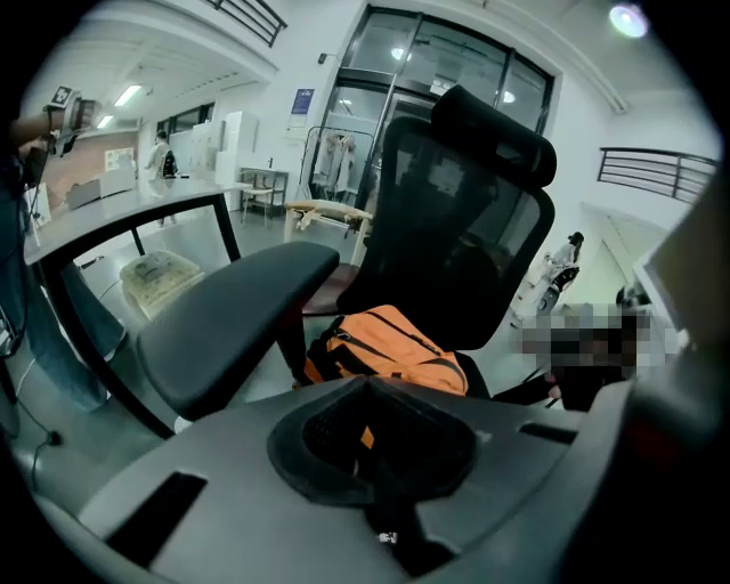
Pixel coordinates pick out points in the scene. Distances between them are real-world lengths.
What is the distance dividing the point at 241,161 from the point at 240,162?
32 mm

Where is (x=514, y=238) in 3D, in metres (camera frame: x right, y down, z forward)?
(0.396, -0.137, 0.353)

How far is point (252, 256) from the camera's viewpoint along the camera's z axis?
167mm

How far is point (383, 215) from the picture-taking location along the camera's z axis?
0.372 m

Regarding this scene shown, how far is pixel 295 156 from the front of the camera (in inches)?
87.36

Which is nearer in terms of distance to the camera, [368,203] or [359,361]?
[359,361]

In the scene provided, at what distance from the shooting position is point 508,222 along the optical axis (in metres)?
0.345

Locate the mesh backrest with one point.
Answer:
[456, 228]

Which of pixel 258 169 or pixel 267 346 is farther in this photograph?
pixel 258 169

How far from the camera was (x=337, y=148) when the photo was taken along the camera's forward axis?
79.22 inches

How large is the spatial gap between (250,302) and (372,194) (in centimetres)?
299.9

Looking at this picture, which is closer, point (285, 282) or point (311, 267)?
point (285, 282)

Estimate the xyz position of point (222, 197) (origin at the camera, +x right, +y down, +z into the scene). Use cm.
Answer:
(-45.8, -30.7, 43.1)

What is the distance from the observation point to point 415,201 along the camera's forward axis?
1.183 feet

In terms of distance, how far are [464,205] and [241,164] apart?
3339 millimetres

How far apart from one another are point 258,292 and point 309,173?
3172mm

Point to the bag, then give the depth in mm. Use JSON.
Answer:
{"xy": [392, 351], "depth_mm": 264}

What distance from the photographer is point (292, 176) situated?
2.388 m

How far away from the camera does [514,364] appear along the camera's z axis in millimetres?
1229
